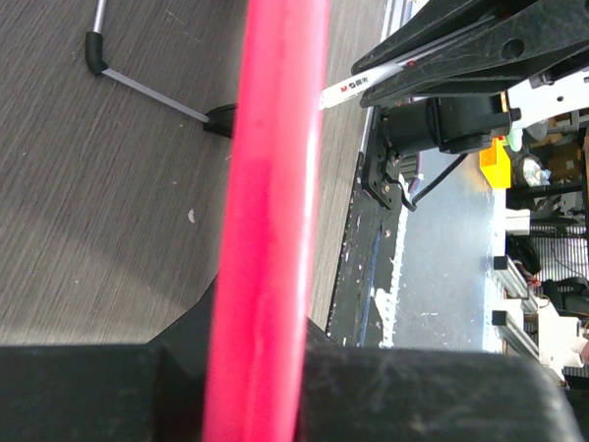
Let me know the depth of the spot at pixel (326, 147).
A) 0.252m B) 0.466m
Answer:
B)
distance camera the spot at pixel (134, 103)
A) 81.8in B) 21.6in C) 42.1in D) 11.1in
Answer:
D)
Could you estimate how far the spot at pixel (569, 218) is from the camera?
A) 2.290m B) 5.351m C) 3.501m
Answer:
C)
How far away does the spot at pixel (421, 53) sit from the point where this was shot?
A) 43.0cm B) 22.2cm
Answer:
B)
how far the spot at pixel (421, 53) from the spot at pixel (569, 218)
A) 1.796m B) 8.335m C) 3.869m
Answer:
C)
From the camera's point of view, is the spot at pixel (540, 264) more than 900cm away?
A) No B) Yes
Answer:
A)
